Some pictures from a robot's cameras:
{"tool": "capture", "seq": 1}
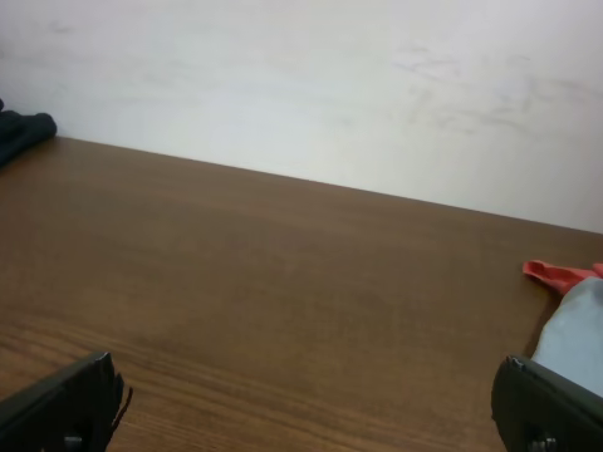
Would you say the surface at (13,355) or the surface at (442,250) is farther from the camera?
The surface at (442,250).
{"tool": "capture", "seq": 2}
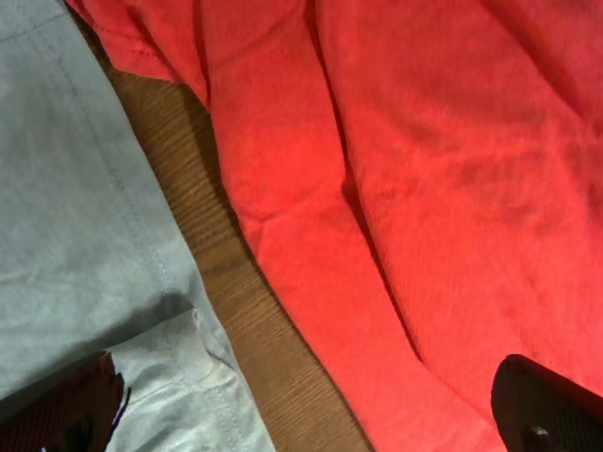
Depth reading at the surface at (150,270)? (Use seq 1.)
0.404 metres.
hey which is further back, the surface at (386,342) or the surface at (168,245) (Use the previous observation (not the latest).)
The surface at (168,245).
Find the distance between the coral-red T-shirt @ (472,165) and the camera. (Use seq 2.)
0.202 metres.
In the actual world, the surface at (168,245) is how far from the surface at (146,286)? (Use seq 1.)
0.072 metres.
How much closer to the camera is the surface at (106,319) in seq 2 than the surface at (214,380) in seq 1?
0.104 metres.
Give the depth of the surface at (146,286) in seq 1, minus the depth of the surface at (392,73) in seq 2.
0.197 metres.
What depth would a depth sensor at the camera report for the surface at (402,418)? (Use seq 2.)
0.216 metres.
